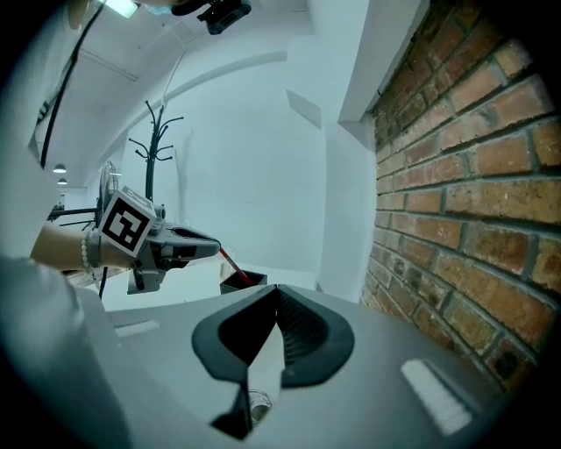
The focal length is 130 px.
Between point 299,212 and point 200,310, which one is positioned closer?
point 200,310

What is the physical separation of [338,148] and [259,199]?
1.431ft

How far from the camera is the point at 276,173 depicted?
0.643 m

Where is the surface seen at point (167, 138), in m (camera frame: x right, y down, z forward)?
(-0.907, -0.678, 0.802)

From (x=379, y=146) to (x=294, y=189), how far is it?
40.0cm

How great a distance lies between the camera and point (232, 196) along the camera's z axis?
711mm

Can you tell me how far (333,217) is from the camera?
1.562 ft

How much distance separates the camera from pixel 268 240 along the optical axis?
68.9 centimetres

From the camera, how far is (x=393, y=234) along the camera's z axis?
30.9 centimetres

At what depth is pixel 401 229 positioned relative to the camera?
27.5 cm

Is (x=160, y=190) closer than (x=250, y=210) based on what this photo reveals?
No

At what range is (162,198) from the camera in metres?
0.862

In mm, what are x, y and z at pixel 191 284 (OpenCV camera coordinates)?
(-314, 230, 406)

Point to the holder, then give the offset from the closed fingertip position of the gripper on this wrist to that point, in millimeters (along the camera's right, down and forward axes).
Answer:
(240, 284), offset (-91, 114, 218)

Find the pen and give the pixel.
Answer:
(230, 263)

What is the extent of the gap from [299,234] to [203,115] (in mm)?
1017

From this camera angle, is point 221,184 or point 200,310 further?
point 221,184

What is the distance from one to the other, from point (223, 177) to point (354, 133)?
0.679 m

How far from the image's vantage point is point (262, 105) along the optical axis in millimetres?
616
